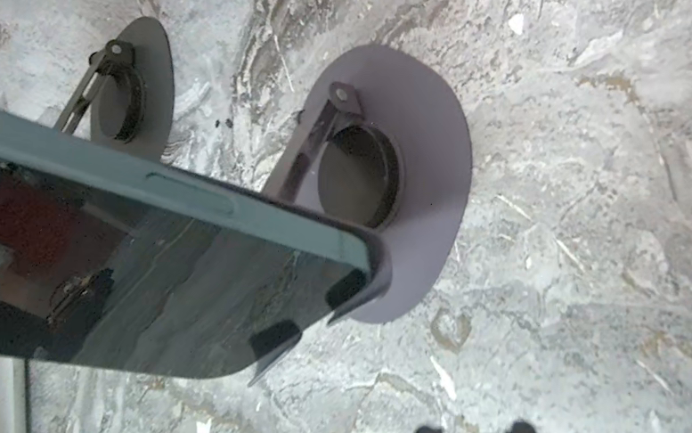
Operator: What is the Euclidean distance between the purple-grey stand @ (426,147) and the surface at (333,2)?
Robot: Roughly 7.1 centimetres.
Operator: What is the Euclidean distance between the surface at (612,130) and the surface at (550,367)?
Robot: Roughly 6.0 centimetres.
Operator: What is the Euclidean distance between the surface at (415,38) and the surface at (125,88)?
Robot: Roughly 18.3 centimetres.
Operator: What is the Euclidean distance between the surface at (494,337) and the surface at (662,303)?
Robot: Roughly 4.9 centimetres.
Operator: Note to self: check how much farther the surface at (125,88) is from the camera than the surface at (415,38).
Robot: Roughly 13.0 centimetres farther from the camera.
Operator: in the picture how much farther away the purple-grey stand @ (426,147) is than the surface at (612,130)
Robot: Approximately 4.4 centimetres.
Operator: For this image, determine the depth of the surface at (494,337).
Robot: 16.7 centimetres.
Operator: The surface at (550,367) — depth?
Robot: I'd estimate 15.5 centimetres.
